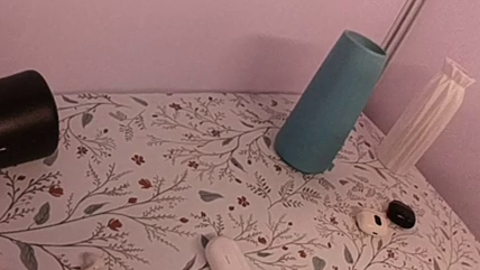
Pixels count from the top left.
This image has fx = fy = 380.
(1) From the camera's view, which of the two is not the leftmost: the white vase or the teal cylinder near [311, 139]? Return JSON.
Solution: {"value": "the white vase"}
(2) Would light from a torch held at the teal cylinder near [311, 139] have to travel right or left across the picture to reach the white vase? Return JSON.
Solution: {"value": "right"}
